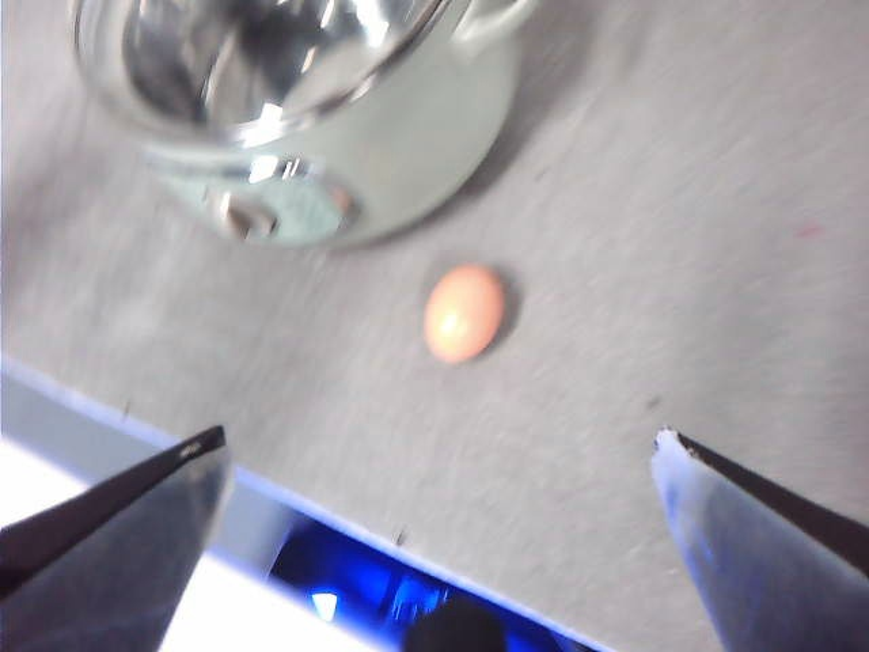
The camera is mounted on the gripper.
Q: To reach the pot near 303,121, which vertical direction in the picture must the egg travel?
A: Up.
Q: Is your hand currently to the left of the egg? True or false?
A: True.
Q: left or right: which way does the egg go to reach the pot near 303,121?
A: Left.
